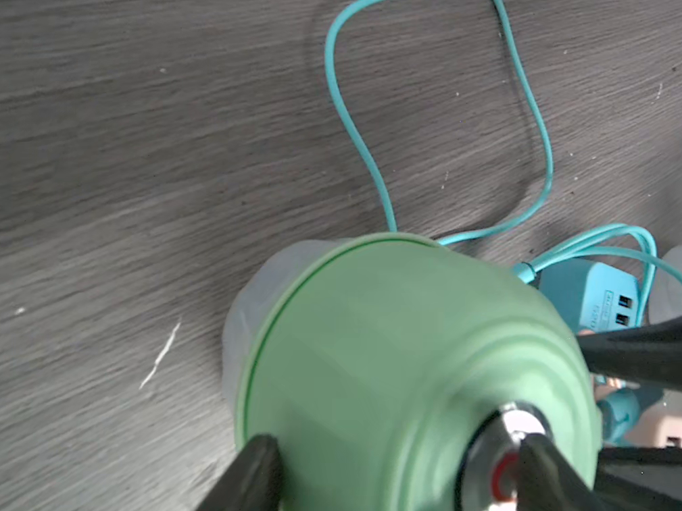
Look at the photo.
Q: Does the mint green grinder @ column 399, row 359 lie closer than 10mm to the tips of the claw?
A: No.
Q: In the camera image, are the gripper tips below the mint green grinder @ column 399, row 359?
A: Yes.
